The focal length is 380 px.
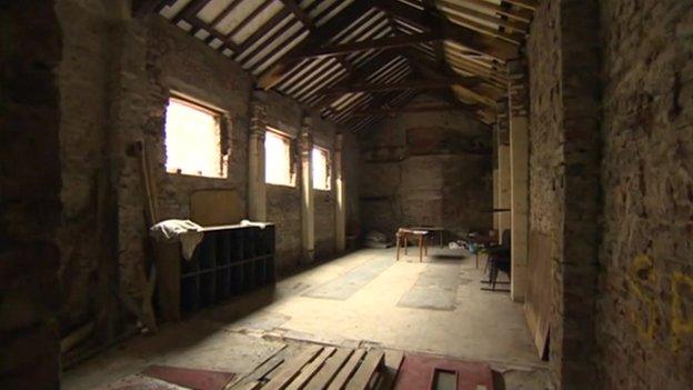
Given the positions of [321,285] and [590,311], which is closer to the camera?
[590,311]

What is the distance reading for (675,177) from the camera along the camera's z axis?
5.66 feet

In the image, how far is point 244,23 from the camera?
18.4 ft

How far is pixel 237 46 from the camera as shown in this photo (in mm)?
5980

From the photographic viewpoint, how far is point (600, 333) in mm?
2615

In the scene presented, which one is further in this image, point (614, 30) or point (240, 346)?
point (240, 346)

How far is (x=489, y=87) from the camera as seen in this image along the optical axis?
732cm

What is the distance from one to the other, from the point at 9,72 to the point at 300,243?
7.85 metres

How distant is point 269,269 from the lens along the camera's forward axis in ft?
20.8

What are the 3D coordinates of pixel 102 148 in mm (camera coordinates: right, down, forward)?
(-2616, -501, 4062)

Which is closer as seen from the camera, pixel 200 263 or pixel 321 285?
pixel 200 263

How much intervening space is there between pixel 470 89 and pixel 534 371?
20.7 ft

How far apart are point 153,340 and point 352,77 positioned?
6.96 meters

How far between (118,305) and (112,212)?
0.97 meters

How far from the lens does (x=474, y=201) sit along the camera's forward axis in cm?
1216

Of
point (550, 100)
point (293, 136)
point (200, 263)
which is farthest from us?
point (293, 136)

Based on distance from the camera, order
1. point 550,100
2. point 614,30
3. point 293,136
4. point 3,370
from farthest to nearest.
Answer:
point 293,136 > point 550,100 > point 614,30 > point 3,370

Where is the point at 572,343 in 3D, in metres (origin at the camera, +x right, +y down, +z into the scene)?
(1.62, 1.07, 2.71)

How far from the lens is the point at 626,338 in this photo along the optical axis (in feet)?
7.24

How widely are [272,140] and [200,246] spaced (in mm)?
3645

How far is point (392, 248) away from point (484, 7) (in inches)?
315

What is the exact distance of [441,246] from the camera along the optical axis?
458 inches

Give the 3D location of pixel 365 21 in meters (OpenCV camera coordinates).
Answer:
(0.37, -3.28, 7.16)
